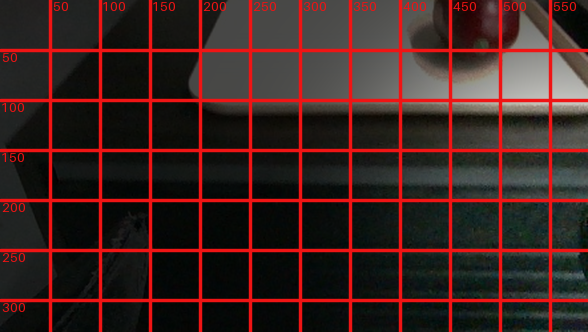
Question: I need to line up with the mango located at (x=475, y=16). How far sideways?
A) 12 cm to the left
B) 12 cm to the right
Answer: B

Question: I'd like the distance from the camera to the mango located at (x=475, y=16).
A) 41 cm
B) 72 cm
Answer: A

